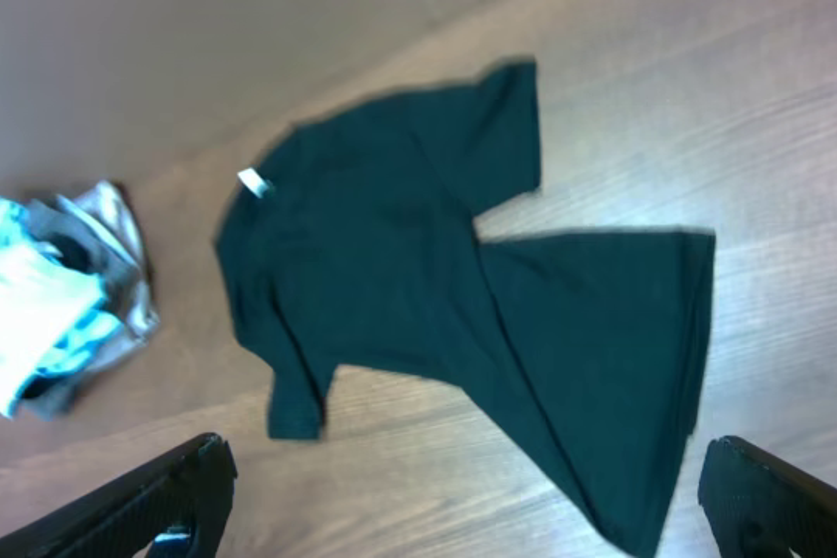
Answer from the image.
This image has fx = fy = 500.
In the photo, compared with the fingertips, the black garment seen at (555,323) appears higher.
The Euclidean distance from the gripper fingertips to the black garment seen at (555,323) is 41.4 centimeters.
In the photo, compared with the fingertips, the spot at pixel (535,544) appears lower.
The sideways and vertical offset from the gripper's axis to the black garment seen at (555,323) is 8.6 centimeters right and 17.8 centimeters down.
